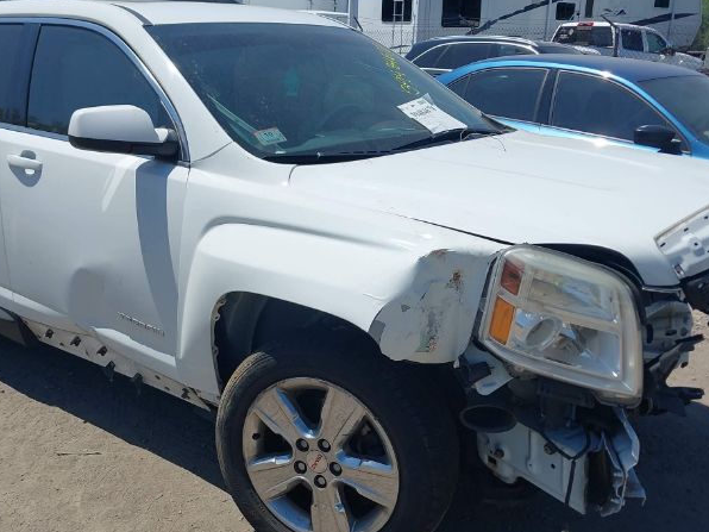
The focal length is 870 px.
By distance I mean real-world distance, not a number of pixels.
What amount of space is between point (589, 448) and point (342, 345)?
83 centimetres

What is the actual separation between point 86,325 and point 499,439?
1.82m

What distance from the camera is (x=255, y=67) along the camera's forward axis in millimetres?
3556

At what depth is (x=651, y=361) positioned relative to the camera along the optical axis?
9.30 ft

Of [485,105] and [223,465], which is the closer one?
[223,465]

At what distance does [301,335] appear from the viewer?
117 inches

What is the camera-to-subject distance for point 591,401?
264 centimetres

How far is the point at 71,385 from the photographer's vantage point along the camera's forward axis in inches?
181

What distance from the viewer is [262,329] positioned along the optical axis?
3197 mm

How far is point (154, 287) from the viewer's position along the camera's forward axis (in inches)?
129

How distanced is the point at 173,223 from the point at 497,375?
51.9 inches

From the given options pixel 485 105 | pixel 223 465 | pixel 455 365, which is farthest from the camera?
pixel 485 105

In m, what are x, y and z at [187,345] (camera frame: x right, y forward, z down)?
(-0.62, 3.19, 0.30)

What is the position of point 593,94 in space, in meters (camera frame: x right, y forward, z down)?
(1.82, 6.77, -1.31)

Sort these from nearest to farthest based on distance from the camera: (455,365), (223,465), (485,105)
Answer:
(455,365) < (223,465) < (485,105)

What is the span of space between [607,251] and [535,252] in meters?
0.22

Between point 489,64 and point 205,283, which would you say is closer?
point 205,283

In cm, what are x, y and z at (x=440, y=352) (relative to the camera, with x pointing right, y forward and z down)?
(25, 258, 26)

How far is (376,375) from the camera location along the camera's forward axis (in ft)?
9.01

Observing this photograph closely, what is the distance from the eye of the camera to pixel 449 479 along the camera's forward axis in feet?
9.07

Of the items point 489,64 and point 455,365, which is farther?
point 489,64

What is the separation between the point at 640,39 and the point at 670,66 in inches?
452

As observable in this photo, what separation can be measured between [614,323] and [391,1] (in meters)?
19.3
